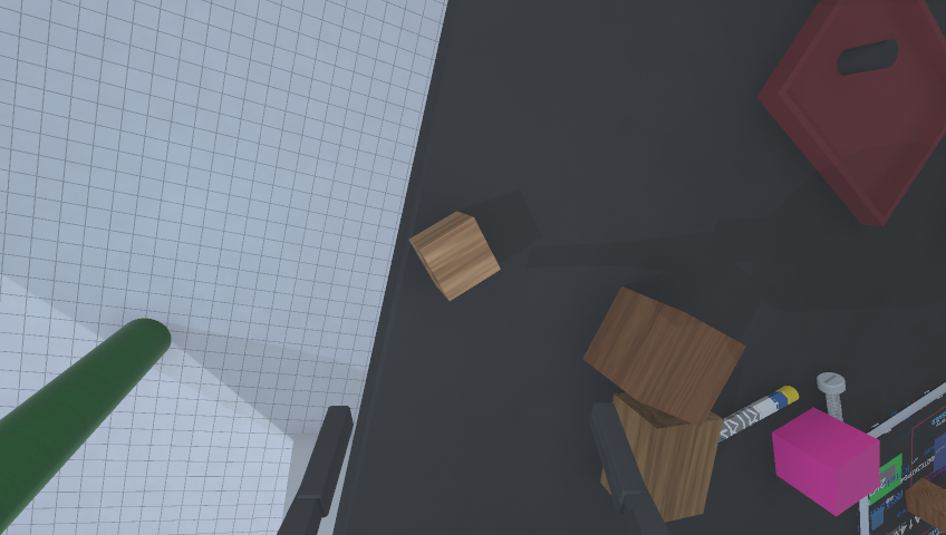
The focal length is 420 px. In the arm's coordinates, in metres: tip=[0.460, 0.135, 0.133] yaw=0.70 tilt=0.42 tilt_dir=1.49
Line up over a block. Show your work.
Block: at (455, 254)
Where the gripper would land: (415, 313)
Offset right in the picture ≈ 0.013 m
Offset up in the picture ≈ 0.033 m
Picture right, in the arm's axes = (cos(yaw), sin(yaw)) = (cos(0.70), sin(0.70)) = (0.765, 0.644)
Picture up, in the arm's axes = (-sin(yaw), cos(yaw)) = (-0.644, 0.765)
Move = offset right × picture right + offset up × picture up = 0.013 × (0.765, 0.644) + 0.033 × (-0.644, 0.765) = (-0.011, 0.034) m
Target = tip + move = (0.460, 0.135) + (-0.011, 0.034) = (0.449, 0.169) m
Length of the move = √((-0.011)² + 0.034²) = 0.036 m
Already lined up (within 0.02 m)? 0.036 ≥ 0.02, so no
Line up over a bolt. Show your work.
Bolt: at (832, 390)
Where the gripper would land: (415, 313)
Offset right in the picture ≈ 0.285 m
Offset up in the picture ≈ -0.084 m
Picture right, in the arm's axes = (cos(yaw), sin(yaw)) = (cos(0.70), sin(0.70)) = (0.765, 0.644)
Picture up, in the arm's axes = (-sin(yaw), cos(yaw)) = (-0.644, 0.765)
Move = offset right × picture right + offset up × picture up = 0.285 × (0.765, 0.644) + (-0.084) × (-0.644, 0.765) = (0.272, 0.119) m
Target = tip + move = (0.460, 0.135) + (0.272, 0.119) = (0.732, 0.254) m
Length of the move = √(0.272² + 0.119²) = 0.297 m
Already lined up (within 0.02 m)? 0.297 ≥ 0.02, so no
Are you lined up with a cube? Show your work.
Cube: at (663, 356)
Where the gripper would land: (415, 313)
Offset right in the picture ≈ 0.105 m
Offset up in the picture ≈ -0.017 m
Picture right, in the arm's axes = (cos(yaw), sin(yaw)) = (cos(0.70), sin(0.70)) = (0.765, 0.644)
Picture up, in the arm's axes = (-sin(yaw), cos(yaw)) = (-0.644, 0.765)
Move = offset right × picture right + offset up × picture up = 0.105 × (0.765, 0.644) + (-0.017) × (-0.644, 0.765) = (0.091, 0.055) m
Target = tip + move = (0.460, 0.135) + (0.091, 0.055) = (0.551, 0.190) m
Length of the move = √(0.091² + 0.055²) = 0.106 m
Lined up (within 0.02 m)? 0.106 ≥ 0.02, so no
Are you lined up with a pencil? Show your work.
Pencil: at (758, 411)
Where the gripper would land: (415, 313)
Offset right in the picture ≈ 0.222 m
Offset up in the picture ≈ -0.090 m
Picture right, in the arm's axes = (cos(yaw), sin(yaw)) = (cos(0.70), sin(0.70)) = (0.765, 0.644)
Picture up, in the arm's axes = (-sin(yaw), cos(yaw)) = (-0.644, 0.765)
Move = offset right × picture right + offset up × picture up = 0.222 × (0.765, 0.644) + (-0.090) × (-0.644, 0.765) = (0.228, 0.074) m
Target = tip + move = (0.460, 0.135) + (0.228, 0.074) = (0.688, 0.209) m
Length of the move = √(0.228² + 0.074²) = 0.240 m
Lined up (within 0.02 m)? 0.240 ≥ 0.02, so no
